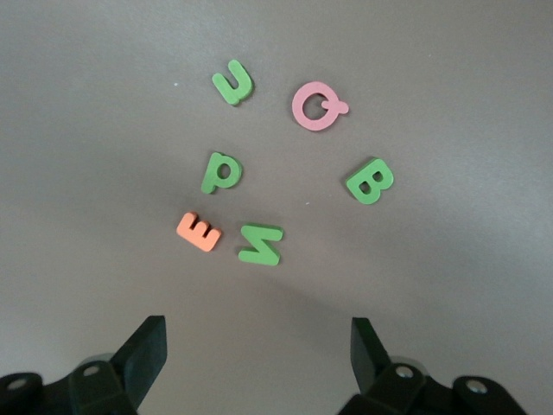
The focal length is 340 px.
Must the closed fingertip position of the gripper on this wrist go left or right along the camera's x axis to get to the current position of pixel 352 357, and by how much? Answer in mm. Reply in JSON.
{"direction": "right", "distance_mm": 43}

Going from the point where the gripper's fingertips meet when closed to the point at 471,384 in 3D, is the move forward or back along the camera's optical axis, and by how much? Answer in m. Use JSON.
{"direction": "back", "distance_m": 0.066}

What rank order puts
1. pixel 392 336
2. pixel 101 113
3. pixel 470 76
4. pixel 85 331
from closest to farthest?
pixel 470 76 < pixel 101 113 < pixel 392 336 < pixel 85 331

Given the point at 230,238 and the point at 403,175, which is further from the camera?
the point at 230,238

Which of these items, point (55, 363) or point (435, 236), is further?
point (55, 363)

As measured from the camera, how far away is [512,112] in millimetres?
231

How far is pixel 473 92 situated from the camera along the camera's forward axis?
0.229 meters

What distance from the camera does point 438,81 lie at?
0.230 metres

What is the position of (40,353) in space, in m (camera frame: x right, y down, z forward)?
(-0.222, 0.132, 0.308)

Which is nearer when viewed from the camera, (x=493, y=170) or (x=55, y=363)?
(x=493, y=170)

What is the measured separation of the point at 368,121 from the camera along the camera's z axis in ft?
0.785

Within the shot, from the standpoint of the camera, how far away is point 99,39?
24.0 cm

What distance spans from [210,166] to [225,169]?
12mm

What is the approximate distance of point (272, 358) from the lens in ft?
0.953

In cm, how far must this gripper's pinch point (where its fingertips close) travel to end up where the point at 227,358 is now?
15.0

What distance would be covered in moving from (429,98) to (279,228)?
5.60 inches

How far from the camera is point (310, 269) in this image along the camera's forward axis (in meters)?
0.269

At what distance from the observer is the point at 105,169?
10.33 inches

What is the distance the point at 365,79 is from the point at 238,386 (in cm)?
27.6

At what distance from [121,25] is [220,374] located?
0.292 meters

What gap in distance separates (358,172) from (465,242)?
101 millimetres

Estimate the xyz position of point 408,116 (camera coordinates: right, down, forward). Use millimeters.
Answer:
(91, -67, 236)

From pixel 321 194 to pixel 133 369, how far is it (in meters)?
0.174

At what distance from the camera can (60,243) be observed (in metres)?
0.280

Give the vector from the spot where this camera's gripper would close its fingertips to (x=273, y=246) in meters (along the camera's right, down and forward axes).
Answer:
(0.006, -0.034, 0.102)

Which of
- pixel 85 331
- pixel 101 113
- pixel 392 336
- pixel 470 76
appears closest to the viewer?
pixel 470 76

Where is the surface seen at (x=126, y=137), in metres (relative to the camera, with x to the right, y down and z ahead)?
(-0.117, -0.056, 0.255)
